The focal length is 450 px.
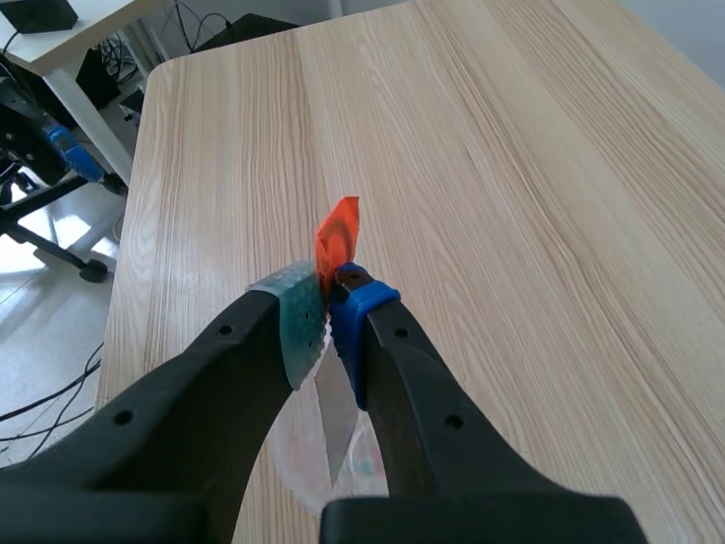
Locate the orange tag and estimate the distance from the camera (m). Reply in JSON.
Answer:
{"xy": [338, 237], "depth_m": 0.125}

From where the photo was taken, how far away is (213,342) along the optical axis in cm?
8.4

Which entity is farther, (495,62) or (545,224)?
(495,62)

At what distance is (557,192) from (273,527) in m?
0.334

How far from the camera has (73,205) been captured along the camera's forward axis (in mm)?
1542

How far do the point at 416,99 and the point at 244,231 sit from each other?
0.764 feet

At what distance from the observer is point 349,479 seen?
268 mm

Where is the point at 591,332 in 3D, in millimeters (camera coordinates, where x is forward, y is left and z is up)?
(307, -155, -44)

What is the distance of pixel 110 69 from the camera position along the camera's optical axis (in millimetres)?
1928

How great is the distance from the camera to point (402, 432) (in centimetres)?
7.4

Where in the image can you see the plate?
(300, 445)

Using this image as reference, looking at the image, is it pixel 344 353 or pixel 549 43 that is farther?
pixel 549 43

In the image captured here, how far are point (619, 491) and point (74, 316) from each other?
1462mm

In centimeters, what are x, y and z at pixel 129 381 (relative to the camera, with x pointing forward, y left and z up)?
(33.6, 18.4, -8.6)

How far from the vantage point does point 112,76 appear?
1.915 metres

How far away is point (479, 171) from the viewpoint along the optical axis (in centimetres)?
40.5

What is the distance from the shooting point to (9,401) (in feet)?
3.839

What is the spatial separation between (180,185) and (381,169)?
8.11 inches

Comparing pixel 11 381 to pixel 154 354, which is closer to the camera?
pixel 154 354
